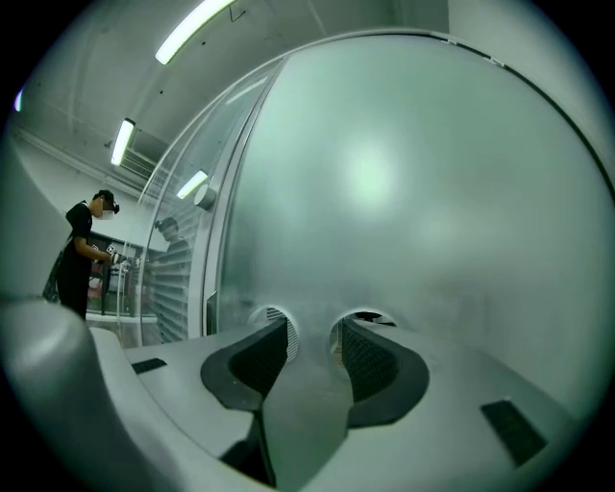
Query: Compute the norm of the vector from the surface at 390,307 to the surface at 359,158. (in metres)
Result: 0.134 m.
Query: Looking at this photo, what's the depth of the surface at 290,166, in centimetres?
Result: 14.2 cm.
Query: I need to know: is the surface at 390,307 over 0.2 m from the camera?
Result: No.
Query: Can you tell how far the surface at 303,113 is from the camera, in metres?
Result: 0.161 m.
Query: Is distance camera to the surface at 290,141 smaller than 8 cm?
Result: No.
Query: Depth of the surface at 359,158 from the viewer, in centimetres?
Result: 12.3 cm.
